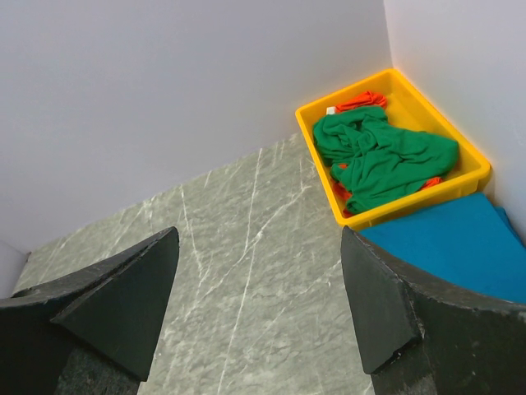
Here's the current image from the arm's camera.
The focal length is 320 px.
If this photo were printed and then turned round through a half circle, which side would the yellow bin seen at (409, 111) be on, right or left?
Answer:
left
Moving sideways, through which edge could the fabric seen at (367, 98) leave the frame after the shorter trip: left or right?
Answer:
right
